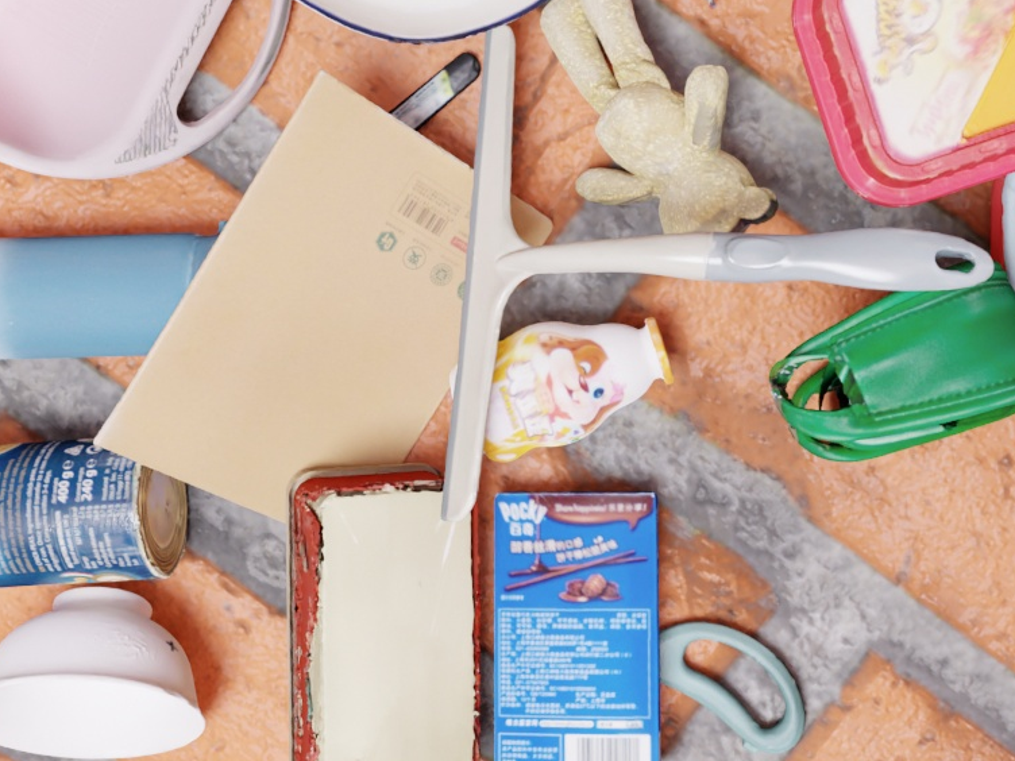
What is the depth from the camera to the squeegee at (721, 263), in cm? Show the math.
Edges: (467, 274), (992, 274)
Real size across the view ≈ 23.1 cm
Apparent size = 992 - 467 = 525 px
Focal length ≈ 1240 px
Depth = focal length * real size / apparent size = 1240 * 23.1 / 525 = 54.6 cm
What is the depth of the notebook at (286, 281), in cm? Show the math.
Edges: (436, 145), (219, 498)
Real size across the view ≈ 20.6 cm
Apparent size = sqrt((436 - 219)^2 + (498 - 145)^2) = 414 px
Depth = focal length * real size / apparent size = 1240 * 20.6 / 414 = 61.7 cm
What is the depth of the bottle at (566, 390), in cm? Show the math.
Edges: (488, 407), (667, 355)
Real size across the view ≈ 9.4 cm
Apparent size = sqrt((667 - 488)^2 + (407 - 355)^2) = 186 px
Depth = focal length * real size / apparent size = 1240 * 9.4 / 186 = 62.7 cm
